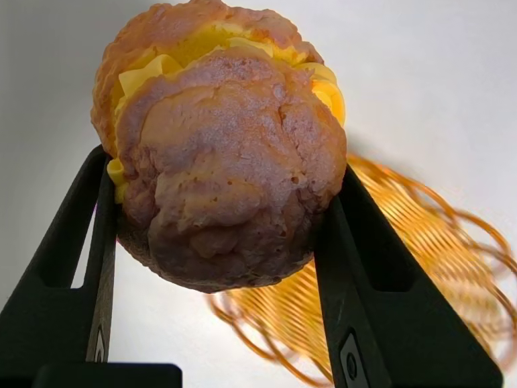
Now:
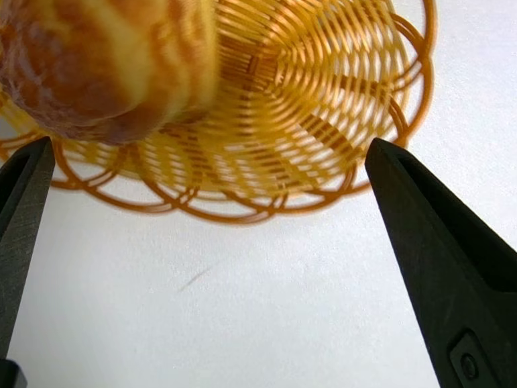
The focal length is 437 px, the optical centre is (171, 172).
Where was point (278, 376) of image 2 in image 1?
out of view
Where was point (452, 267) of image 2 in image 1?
on the gripper
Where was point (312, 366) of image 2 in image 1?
out of view
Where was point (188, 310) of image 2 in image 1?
out of view
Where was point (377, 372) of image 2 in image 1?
out of view
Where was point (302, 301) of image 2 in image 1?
out of view
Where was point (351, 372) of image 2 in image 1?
out of view
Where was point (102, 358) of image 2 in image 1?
out of view
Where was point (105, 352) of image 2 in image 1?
out of view
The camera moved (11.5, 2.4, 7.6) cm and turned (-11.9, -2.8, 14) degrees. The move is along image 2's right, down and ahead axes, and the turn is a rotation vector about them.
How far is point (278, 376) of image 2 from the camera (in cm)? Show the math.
In image 1: out of view, so can't triangulate
Estimated depth ≈ 25.1 cm
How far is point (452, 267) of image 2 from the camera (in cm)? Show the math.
In image 1: it moves with the camera, so can't triangulate
Estimated depth ≈ 8.0 cm
